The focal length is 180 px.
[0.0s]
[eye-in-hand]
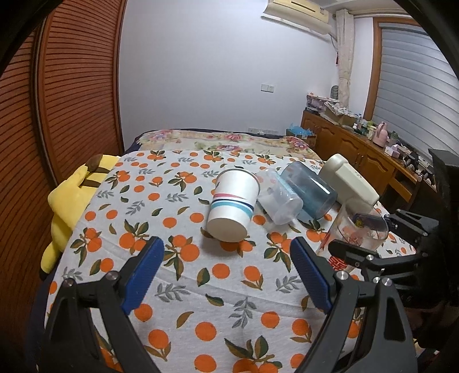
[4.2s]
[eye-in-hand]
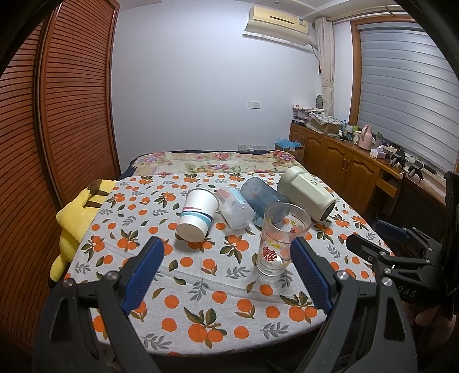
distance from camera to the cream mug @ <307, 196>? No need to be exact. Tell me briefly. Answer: 37 centimeters or so.
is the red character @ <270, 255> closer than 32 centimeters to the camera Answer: Yes
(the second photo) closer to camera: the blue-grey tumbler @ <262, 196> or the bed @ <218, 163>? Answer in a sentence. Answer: The blue-grey tumbler sits closer.
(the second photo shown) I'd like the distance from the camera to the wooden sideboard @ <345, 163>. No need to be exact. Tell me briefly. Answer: Close to 144 centimeters.
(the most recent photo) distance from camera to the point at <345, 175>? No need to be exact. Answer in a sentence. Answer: It's about 144 centimeters away.
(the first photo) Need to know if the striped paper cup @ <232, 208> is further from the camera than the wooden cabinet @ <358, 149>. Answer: No
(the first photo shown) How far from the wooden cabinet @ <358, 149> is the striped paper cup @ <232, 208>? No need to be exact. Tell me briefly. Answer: Approximately 169 centimeters.
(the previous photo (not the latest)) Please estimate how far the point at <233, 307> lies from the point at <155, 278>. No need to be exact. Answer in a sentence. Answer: My estimate is 9 centimeters.
